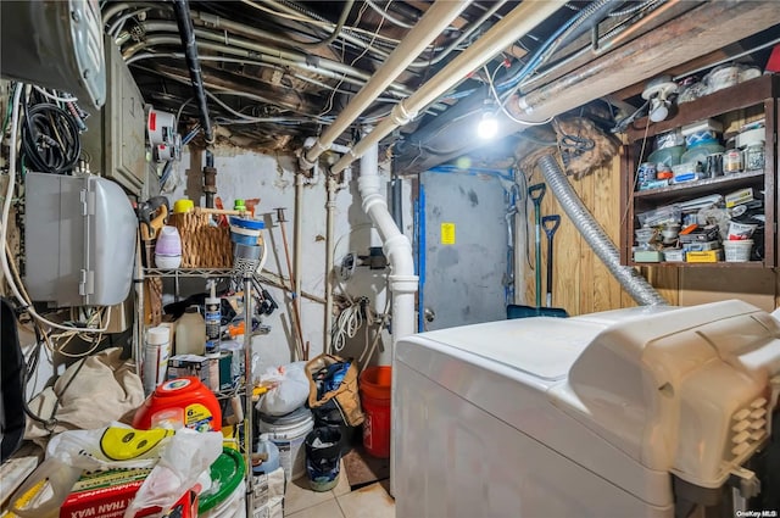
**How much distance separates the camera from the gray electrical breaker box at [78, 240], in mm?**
1096

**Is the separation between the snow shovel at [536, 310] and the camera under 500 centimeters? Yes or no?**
Yes

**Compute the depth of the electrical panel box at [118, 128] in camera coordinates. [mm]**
1193

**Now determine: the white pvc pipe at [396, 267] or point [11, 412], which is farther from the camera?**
white pvc pipe at [396, 267]

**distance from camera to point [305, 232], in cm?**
227.5

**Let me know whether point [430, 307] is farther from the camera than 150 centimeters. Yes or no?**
Yes

